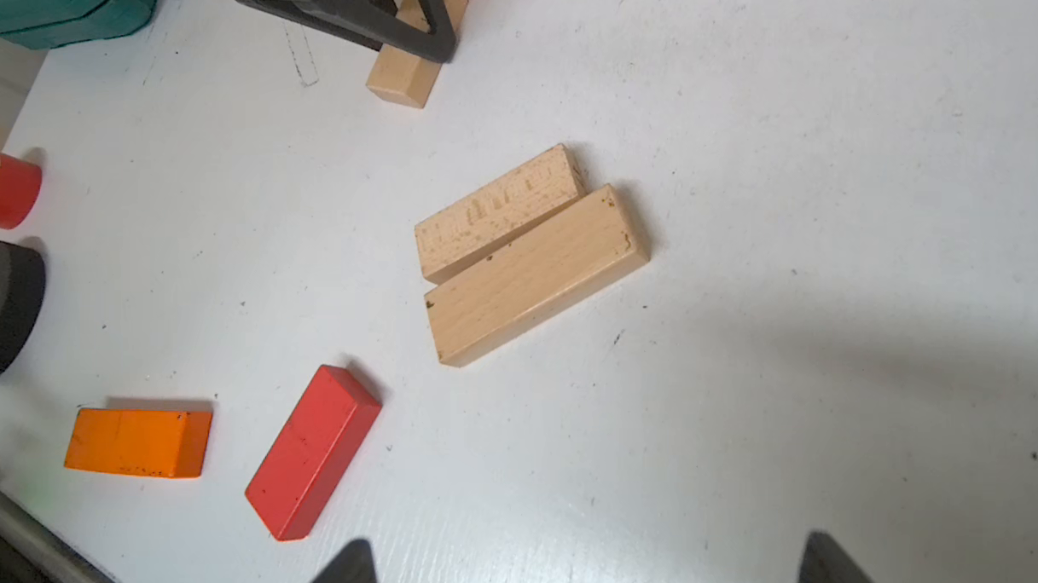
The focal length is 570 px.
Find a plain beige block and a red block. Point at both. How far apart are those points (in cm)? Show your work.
Plain beige block: pixel (460, 233), depth ≈ 24.2 cm
Red block: pixel (306, 461), depth ≈ 23.9 cm
Difference across the image ≈ 10.9 cm
Depth difference = 24.2 - 23.9 = 0.3 cm
Distance = √(difference across the image² + depth difference²) = √(10.9² + 0.3²) = 10.9 cm
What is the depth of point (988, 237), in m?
0.177
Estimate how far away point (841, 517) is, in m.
0.171
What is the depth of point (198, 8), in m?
0.419
